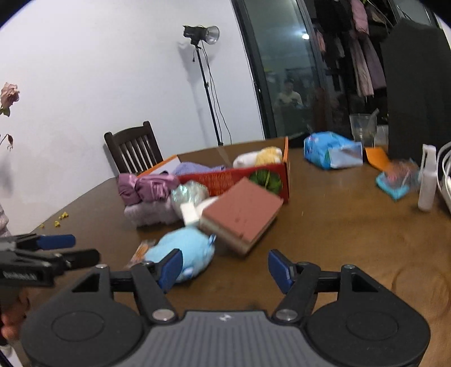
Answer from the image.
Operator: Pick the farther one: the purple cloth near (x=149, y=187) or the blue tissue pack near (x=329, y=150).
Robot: The blue tissue pack
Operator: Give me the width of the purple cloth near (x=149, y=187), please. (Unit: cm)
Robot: Around 5 cm
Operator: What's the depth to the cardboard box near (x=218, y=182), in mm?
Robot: Around 349 mm
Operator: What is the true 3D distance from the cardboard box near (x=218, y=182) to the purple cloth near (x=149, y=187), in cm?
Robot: Around 11 cm
